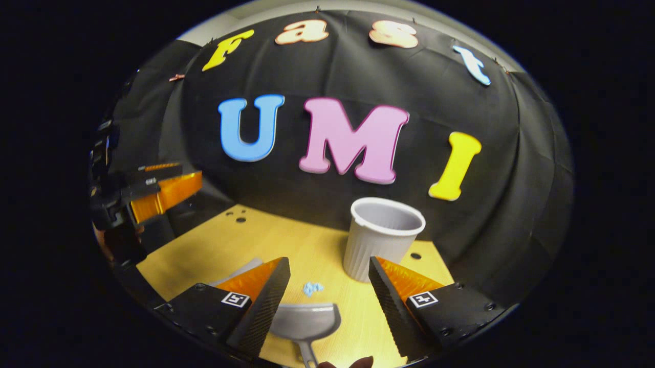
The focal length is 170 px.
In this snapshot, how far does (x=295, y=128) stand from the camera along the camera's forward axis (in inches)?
21.66

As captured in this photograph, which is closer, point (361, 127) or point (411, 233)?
point (411, 233)

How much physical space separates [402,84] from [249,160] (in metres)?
0.688

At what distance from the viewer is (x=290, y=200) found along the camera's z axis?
2.300ft

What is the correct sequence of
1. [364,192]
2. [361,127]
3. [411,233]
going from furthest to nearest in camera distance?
[364,192] → [361,127] → [411,233]

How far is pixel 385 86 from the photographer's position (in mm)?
425

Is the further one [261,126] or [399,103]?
[261,126]

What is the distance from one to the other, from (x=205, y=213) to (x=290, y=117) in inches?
26.82

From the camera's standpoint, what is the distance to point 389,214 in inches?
21.77

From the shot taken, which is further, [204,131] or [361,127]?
[204,131]

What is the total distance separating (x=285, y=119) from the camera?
54.0cm

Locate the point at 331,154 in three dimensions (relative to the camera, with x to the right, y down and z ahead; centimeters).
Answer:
(1.2, -13.4, 56.6)

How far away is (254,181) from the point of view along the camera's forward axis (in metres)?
0.693

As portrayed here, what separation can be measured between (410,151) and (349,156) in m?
0.217

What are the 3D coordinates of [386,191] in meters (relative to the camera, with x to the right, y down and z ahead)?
(0.218, 0.017, 0.593)

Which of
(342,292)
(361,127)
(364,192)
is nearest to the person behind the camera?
(342,292)

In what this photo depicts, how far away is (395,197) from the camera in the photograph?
0.595 meters

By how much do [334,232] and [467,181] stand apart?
66.1cm

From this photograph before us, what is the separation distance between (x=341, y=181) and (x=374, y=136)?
220mm

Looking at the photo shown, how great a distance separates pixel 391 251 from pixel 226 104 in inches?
34.58

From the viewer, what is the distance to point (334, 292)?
1.332 feet

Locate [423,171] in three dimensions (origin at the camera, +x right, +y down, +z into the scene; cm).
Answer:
(35.1, -6.9, 52.7)

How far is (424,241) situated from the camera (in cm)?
66.6
